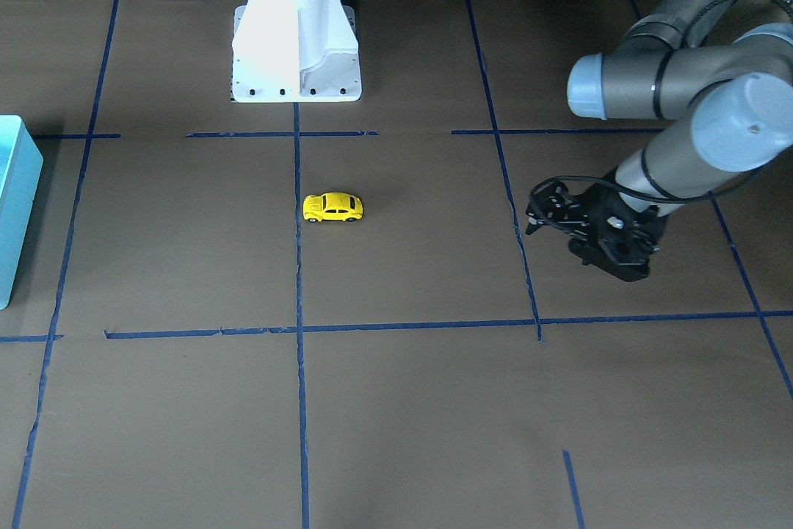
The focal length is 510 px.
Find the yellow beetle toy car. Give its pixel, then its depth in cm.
(324, 206), 89.6 cm
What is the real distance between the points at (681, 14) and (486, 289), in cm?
46.2
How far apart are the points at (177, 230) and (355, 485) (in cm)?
51.7
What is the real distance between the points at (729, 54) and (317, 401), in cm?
65.6
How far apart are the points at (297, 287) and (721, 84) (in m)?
0.61
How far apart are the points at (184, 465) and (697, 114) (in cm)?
75.6
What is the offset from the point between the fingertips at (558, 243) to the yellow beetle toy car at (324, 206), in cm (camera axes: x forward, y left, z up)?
16.8, 33.9, 7.3
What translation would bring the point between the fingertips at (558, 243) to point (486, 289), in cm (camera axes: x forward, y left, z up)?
15.0, 5.8, -7.3
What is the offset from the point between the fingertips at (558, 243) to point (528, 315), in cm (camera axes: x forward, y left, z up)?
13.4, -0.8, -11.6
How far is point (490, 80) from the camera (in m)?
1.07
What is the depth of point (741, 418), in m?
0.81
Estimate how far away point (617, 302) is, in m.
0.88
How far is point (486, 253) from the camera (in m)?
0.91
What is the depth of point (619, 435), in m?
0.79
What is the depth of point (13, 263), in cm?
83.5
